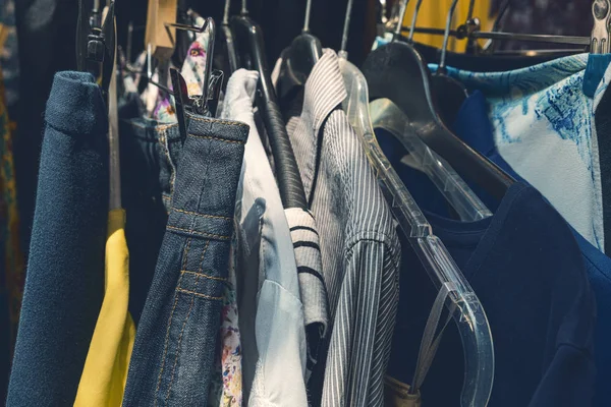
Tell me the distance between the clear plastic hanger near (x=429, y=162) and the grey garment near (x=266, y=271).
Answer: 23.9 centimetres
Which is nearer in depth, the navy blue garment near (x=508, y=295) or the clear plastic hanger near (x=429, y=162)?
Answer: The navy blue garment
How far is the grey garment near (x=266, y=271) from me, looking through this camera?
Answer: 67.9 centimetres
